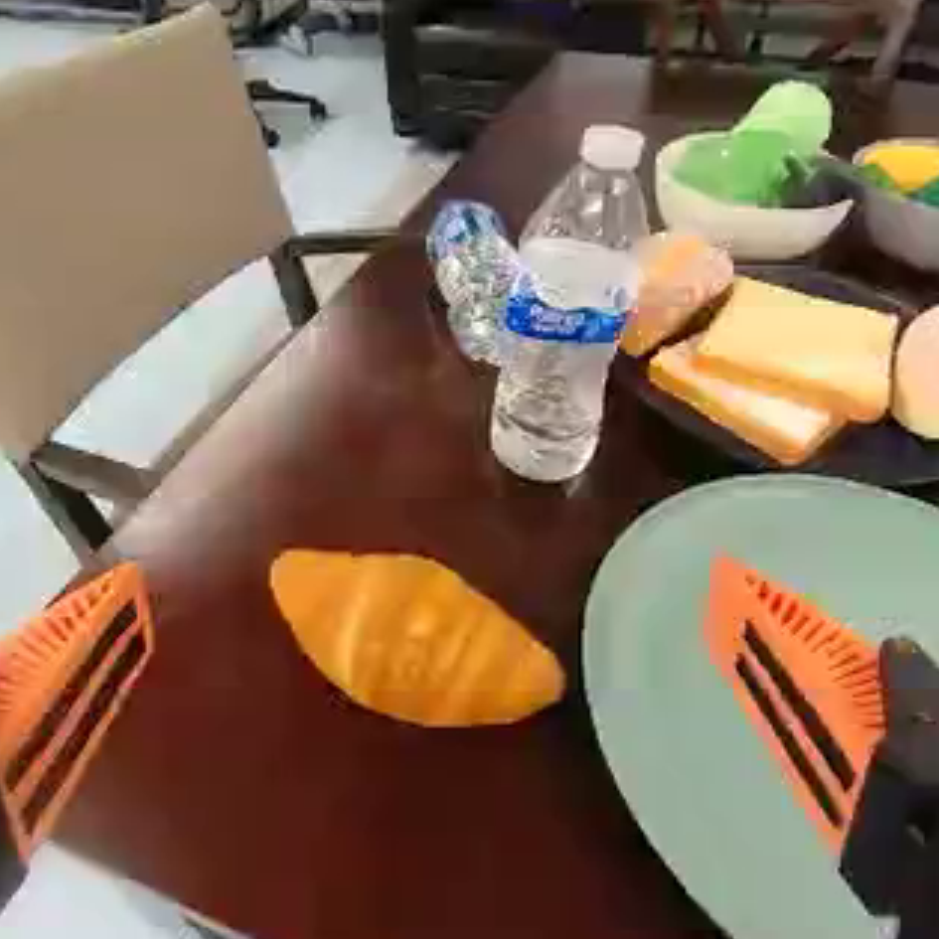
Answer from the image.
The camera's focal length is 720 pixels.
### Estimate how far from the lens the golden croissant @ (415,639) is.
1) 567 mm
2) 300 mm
2) 300 mm

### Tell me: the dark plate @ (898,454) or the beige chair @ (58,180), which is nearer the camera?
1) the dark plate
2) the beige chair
1) the dark plate

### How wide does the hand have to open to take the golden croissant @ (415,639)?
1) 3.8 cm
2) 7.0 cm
2) 7.0 cm

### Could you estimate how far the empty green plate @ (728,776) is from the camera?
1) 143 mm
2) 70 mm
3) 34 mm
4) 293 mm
4) 293 mm

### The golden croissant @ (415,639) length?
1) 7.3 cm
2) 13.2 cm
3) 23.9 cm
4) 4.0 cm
2) 13.2 cm

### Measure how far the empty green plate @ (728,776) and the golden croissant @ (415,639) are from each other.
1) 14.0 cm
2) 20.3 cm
1) 14.0 cm

